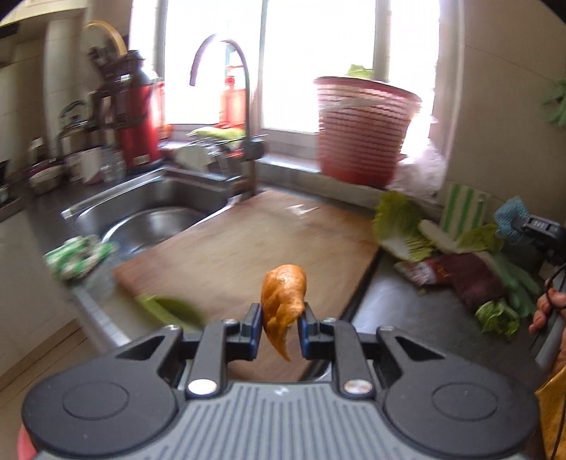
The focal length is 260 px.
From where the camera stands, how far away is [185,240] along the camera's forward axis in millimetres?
357

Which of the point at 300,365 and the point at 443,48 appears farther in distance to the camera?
the point at 443,48

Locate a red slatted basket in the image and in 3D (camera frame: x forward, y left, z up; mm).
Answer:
[361,131], at (429, -143, 205)

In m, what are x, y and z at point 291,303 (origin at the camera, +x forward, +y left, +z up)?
(0.121, -0.005, -0.027)

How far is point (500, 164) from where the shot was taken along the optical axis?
0.35 metres

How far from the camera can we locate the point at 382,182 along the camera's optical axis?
0.49 meters

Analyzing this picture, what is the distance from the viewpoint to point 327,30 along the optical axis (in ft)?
1.72

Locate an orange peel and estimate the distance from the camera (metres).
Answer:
[283, 301], 0.124 metres

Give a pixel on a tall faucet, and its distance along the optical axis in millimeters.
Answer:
(247, 112), 464 millimeters

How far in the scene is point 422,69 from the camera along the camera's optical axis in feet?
1.54

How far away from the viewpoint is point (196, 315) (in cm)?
24.3

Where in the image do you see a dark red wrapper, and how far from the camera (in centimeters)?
[463, 276], 31.5 centimeters

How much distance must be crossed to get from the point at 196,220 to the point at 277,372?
1.789ft

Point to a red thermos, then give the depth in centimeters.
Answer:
(138, 117), 61.1 centimeters

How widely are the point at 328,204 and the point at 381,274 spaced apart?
0.740ft

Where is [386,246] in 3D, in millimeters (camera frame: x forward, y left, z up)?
(356, -148, -1)

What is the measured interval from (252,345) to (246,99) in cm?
47.5

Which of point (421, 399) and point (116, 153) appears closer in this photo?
point (421, 399)

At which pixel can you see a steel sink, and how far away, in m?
(149, 219), 0.638 m

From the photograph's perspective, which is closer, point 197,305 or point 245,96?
point 197,305

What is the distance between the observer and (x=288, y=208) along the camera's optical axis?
47.7cm

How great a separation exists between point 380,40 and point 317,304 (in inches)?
25.36

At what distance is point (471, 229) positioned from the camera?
1.309 feet
